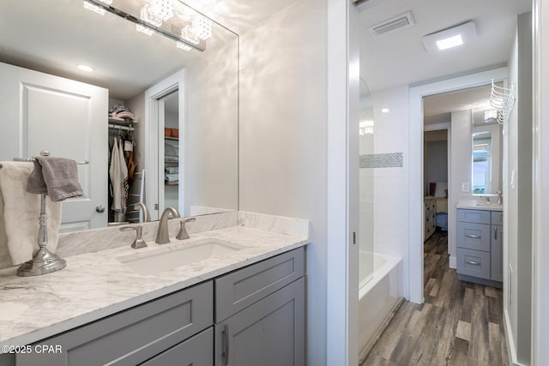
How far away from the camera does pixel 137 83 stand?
4.40 feet

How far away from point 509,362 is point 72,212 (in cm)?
273

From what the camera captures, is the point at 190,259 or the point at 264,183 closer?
the point at 190,259

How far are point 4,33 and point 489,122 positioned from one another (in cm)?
479

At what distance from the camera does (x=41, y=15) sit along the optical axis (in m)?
1.03

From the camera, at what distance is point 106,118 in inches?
48.8

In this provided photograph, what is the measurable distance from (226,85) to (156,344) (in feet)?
5.01

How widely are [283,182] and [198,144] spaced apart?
0.65 metres

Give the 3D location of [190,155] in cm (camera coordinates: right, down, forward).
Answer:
(-55, -18, 167)

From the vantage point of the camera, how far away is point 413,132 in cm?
261

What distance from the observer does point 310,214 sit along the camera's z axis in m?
1.38

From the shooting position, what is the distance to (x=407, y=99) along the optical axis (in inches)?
105

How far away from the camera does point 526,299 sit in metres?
1.47

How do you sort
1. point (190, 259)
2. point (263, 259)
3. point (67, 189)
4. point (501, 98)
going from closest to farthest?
point (67, 189)
point (263, 259)
point (190, 259)
point (501, 98)

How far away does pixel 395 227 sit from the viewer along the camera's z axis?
272 cm

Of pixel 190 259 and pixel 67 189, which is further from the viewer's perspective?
pixel 190 259

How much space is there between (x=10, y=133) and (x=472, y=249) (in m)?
4.08

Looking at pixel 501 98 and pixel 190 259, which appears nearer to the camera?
pixel 190 259

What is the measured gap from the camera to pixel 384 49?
2.01 m

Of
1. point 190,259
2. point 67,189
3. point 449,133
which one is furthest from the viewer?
point 449,133

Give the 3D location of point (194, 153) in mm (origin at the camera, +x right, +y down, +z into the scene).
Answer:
(-536, -201, 1680)

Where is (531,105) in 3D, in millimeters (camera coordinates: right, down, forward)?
(1465, -440, 1432)

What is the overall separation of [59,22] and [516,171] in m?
2.49
